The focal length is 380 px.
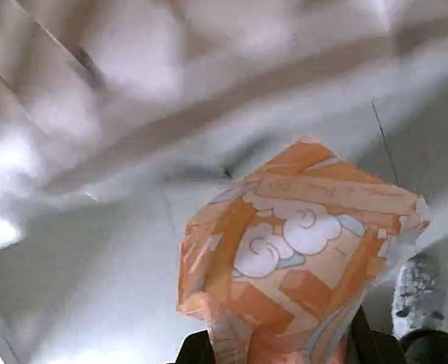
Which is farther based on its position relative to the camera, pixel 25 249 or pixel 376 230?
pixel 25 249

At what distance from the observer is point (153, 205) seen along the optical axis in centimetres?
107.1

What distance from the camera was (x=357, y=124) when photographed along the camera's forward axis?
82.8cm

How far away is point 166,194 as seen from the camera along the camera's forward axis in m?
1.052

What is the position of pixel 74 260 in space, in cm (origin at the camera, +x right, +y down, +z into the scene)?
(-52.9, 25.9, 122.6)

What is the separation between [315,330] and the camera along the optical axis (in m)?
0.078

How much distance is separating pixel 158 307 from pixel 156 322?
0.050 meters

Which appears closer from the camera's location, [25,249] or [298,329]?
[298,329]

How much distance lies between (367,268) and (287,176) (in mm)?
34

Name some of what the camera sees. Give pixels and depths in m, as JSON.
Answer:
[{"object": "crumpled orange wrapper", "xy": [293, 256], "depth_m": 0.086}]

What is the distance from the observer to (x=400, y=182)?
2.573ft

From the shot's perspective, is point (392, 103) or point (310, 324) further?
point (392, 103)

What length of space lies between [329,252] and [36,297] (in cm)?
154.7

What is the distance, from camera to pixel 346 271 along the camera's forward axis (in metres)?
0.082

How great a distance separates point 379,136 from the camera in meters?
0.805

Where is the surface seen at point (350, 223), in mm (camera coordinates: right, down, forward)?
(30, 10, 88)

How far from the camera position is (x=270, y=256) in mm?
87

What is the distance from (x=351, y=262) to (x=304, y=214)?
0.017 meters
